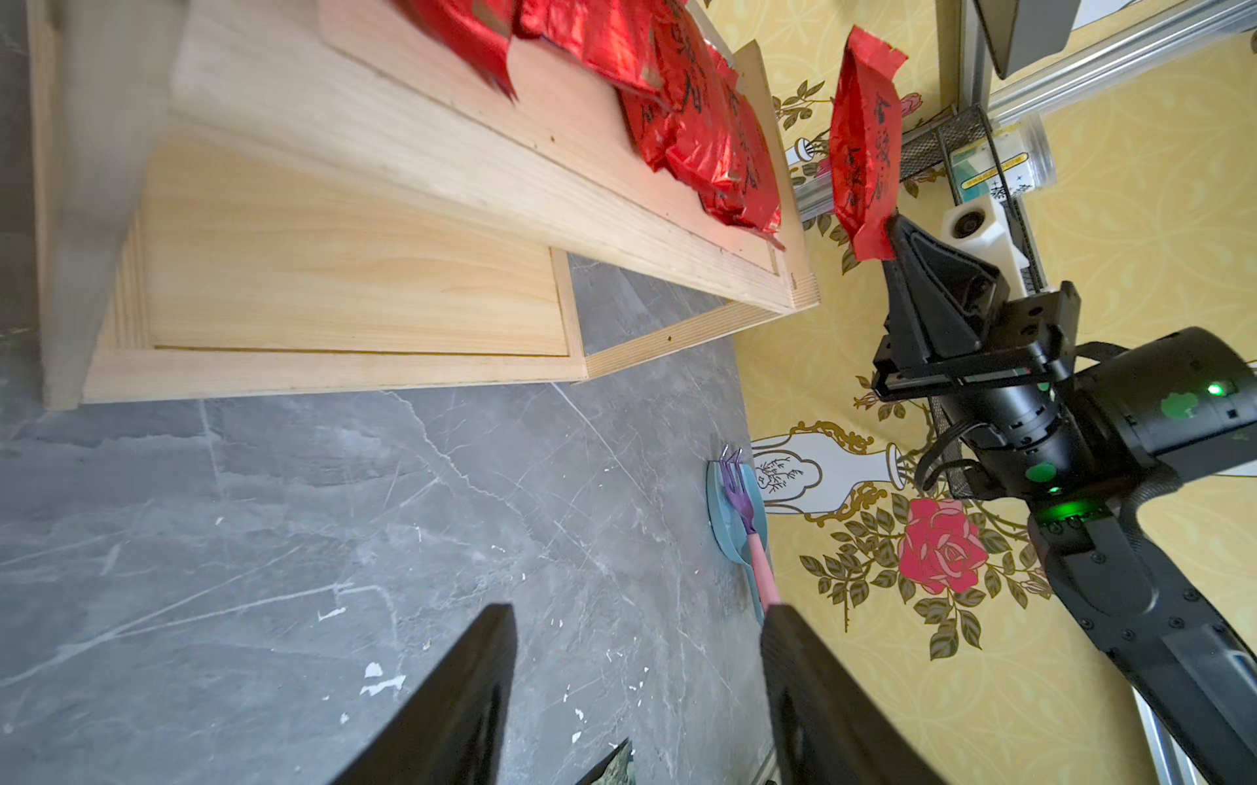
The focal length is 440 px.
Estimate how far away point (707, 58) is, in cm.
17.8
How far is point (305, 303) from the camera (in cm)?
23.6
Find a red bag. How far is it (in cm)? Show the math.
Position in the image: (866, 129)
Endpoints: (829, 141), (901, 146)
Size in the image = sqrt((901 - 829)**2 + (146 - 141)**2) = 72 px
Actual size ~ 3.7 cm
Distance = focal length * actual size / size in the image = 440 * 3.7 / 72 = 22.6 cm
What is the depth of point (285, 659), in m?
0.215
